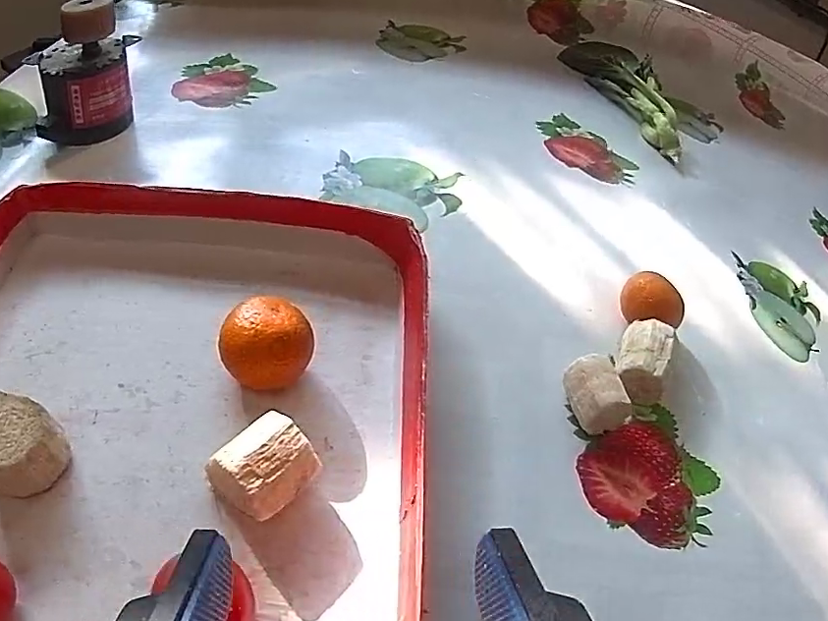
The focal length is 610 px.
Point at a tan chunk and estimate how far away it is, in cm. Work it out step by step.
Pixel: (259, 472)
Edge pixels: (225, 499), (304, 436)
Size in the image = sqrt((304 - 225)**2 + (499 - 436)**2) = 101 px
True size ~ 3.4 cm
Distance = focal length * true size / size in the image = 610 * 3.4 / 101 = 20.5 cm
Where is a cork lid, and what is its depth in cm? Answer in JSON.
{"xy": [89, 15], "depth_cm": 27.7}
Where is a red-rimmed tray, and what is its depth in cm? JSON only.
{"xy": [100, 276], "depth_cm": 26.6}
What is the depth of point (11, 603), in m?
0.163
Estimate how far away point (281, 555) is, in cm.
19.9
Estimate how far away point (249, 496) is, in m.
0.187
